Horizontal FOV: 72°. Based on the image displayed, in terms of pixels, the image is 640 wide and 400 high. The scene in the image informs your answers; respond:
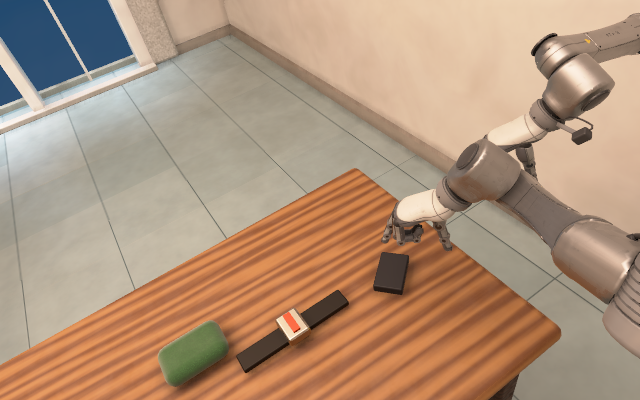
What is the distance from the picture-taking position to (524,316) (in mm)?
883

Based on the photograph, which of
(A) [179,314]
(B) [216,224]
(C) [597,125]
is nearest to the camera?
(A) [179,314]

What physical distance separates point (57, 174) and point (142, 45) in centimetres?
150.9

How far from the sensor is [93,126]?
344.0 cm

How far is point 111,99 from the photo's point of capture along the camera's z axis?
147.11 inches

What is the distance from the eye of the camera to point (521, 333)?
85.9 cm

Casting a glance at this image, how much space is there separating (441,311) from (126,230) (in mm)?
2055

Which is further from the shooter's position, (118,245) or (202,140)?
(202,140)

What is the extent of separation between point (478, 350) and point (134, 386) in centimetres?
70.1

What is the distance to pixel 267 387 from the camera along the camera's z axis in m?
0.866

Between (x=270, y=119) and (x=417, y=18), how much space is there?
1.345 m

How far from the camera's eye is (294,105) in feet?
10.356

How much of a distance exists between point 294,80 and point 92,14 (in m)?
2.019

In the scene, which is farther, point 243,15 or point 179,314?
point 243,15

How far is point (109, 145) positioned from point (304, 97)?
4.767 feet

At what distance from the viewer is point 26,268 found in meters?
2.389

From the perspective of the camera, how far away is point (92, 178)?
2.915m

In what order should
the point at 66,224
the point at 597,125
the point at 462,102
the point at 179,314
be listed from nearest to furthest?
the point at 179,314 < the point at 597,125 < the point at 462,102 < the point at 66,224

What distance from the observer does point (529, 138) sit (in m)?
0.803

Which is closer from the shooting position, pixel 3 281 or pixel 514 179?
pixel 514 179

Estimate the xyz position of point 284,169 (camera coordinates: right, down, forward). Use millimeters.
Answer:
(-212, -182, 2637)

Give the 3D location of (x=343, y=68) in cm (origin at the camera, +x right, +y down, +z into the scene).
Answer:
(15.1, -84.4, 282.9)

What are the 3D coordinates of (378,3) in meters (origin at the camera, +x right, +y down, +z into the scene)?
(0.293, -0.984, 2.209)
